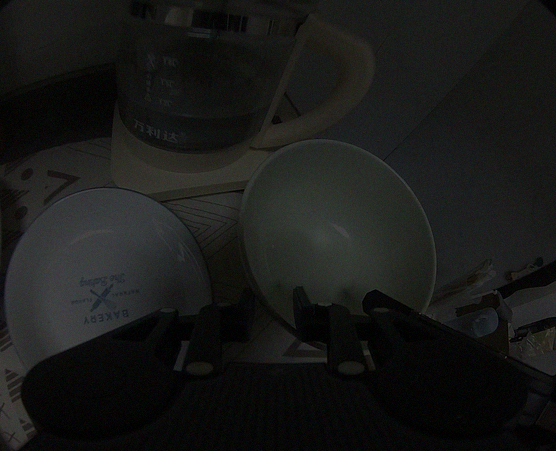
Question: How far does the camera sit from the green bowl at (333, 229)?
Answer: 20.6 cm

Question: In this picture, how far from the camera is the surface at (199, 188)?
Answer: 21.5 cm

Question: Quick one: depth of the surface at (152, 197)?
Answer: 19.8 cm

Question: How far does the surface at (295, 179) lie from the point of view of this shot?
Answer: 18.2 cm

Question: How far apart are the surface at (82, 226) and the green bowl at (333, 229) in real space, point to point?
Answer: 20.6 cm

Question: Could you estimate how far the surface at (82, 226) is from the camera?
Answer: 16.4 cm

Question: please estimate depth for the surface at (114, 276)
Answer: 17.2 cm

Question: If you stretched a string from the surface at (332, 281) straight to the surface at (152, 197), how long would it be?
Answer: 16.0 cm

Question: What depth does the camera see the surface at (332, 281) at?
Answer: 19.3 cm

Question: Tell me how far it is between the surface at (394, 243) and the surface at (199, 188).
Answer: 16.8 cm

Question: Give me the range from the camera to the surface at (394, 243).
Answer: 18.9 cm

